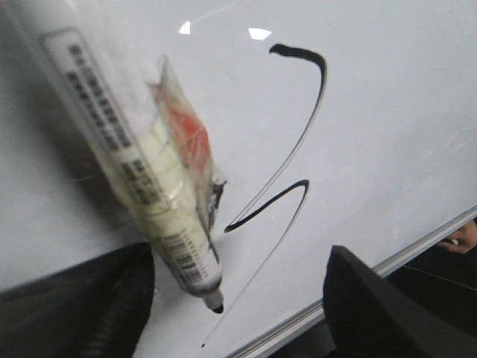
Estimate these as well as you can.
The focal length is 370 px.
**How far left/right, up/down and in/out from the fingertips is the marker at pixel (92, 71)?**
1.2 inches left, 2.5 inches up and 0.7 inches back, relative to the hand.

